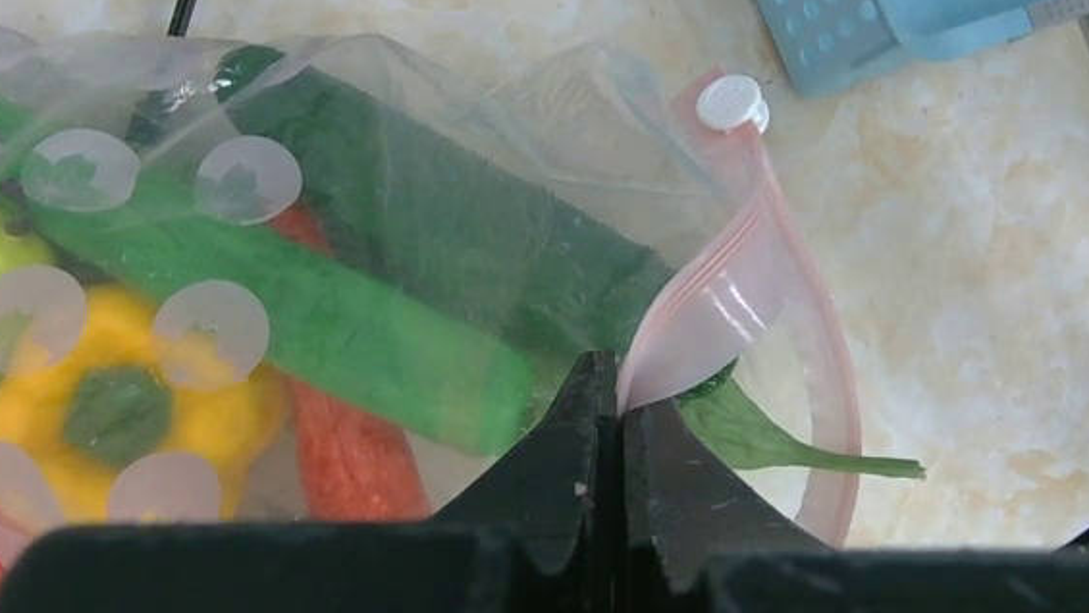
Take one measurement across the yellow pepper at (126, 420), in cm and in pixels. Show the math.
True size ≈ 6.2 cm
Opposite edges: (13, 357), (243, 486)
Size in pixels = √((243 − 13)² + (486 − 357)²) = 264 px
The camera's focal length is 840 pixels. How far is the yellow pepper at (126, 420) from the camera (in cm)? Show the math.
Depth = focal length × true size ÷ size in pixels = 840 × 6.2 ÷ 264 = 19.7 cm
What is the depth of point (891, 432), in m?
0.380
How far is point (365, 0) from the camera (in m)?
0.329
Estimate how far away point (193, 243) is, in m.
0.205
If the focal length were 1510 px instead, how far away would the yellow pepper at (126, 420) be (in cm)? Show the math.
Depth = focal length × true size ÷ size in pixels = 1510 × 6.2 ÷ 264 = 35.5 cm
